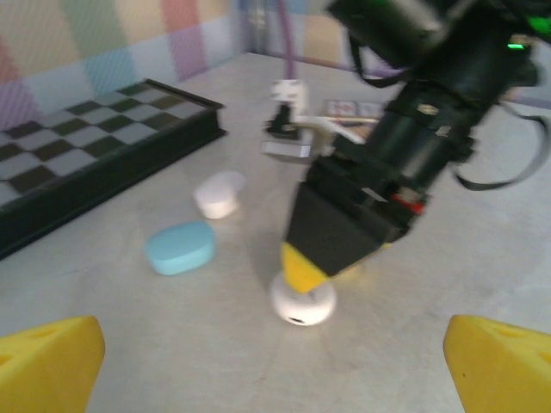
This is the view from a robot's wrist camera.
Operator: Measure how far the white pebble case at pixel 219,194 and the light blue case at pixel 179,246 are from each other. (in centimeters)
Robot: Around 7.4 centimeters.
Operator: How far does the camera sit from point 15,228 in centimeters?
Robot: It's about 31.2 centimeters away.
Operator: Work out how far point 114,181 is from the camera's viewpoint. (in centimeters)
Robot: It's 37.5 centimeters away.
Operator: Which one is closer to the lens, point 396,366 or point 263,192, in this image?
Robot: Should be point 396,366.
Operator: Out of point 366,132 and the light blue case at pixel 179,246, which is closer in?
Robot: the light blue case at pixel 179,246
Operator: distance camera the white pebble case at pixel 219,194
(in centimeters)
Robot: Around 33.6 centimeters.
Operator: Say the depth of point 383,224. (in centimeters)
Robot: It's about 18.2 centimeters away.
